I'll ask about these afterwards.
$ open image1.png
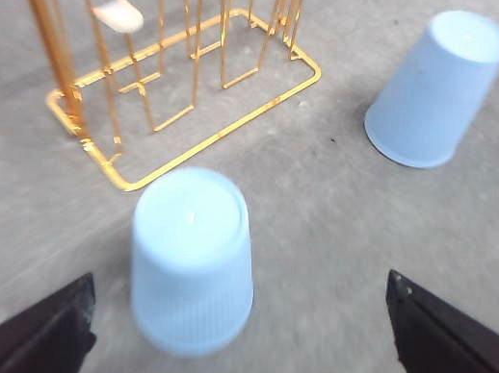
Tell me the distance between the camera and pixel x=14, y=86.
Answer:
around 39.6 centimeters
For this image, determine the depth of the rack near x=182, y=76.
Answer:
around 42.4 centimeters
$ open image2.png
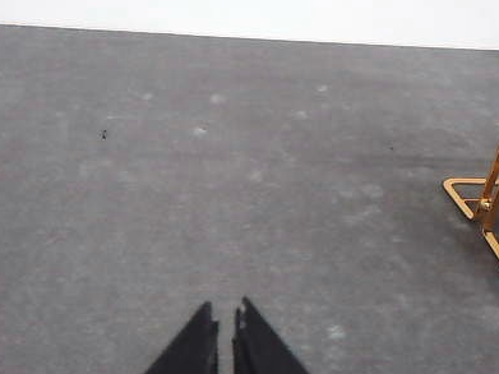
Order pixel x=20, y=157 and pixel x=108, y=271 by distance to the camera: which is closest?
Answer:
pixel x=108, y=271
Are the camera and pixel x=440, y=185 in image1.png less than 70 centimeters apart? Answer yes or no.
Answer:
yes
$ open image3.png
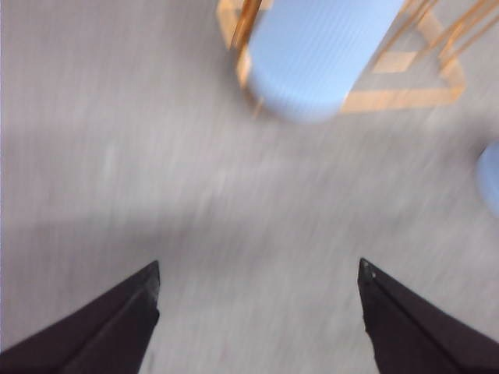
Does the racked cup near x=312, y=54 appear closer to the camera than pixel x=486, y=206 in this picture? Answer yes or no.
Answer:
yes
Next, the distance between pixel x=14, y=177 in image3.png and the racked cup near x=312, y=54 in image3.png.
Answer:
around 20.4 centimeters
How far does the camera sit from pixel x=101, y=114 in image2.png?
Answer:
around 49.0 centimeters
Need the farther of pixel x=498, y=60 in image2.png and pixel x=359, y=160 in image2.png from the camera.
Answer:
pixel x=498, y=60 in image2.png
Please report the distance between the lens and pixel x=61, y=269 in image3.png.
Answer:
around 21.8 centimeters
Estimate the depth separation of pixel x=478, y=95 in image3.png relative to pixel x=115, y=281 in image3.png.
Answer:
around 15.8 centimeters
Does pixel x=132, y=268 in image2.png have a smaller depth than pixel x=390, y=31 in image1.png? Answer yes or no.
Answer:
yes
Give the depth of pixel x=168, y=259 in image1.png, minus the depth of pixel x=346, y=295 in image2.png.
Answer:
-11.5 centimeters
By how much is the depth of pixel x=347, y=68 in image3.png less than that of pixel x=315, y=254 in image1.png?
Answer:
10.8 centimeters
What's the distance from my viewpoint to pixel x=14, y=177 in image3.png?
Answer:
around 22.9 centimeters
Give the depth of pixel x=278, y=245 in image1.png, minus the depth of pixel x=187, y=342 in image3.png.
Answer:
11.3 centimeters
